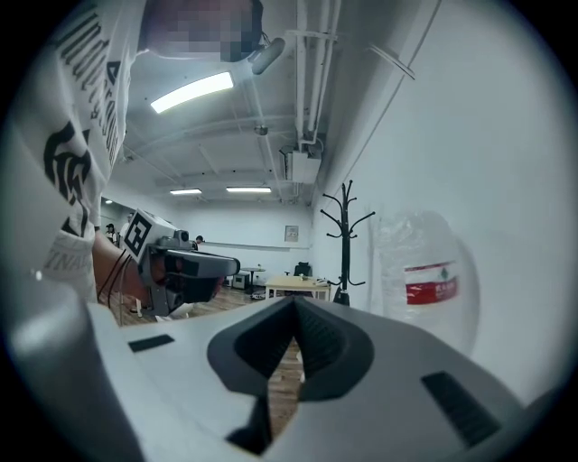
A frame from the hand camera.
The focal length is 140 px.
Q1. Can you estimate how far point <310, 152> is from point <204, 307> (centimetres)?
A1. 369.8 centimetres

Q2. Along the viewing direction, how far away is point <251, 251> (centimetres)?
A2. 458.4 centimetres

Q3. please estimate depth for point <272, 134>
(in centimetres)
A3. 224.5 centimetres

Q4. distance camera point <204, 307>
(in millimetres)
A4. 2319 millimetres

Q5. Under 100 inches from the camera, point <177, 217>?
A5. No

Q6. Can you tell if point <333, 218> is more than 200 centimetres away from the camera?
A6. No

